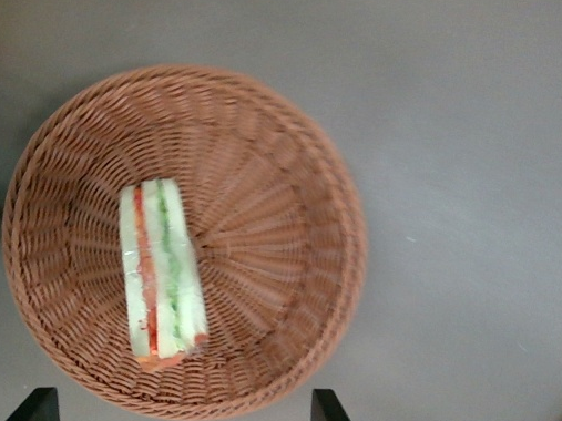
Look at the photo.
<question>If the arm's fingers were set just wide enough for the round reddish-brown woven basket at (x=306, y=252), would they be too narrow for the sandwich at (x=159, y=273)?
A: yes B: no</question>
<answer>B</answer>
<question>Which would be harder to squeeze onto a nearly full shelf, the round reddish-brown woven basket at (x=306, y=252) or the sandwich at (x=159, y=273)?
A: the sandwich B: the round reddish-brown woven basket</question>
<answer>B</answer>
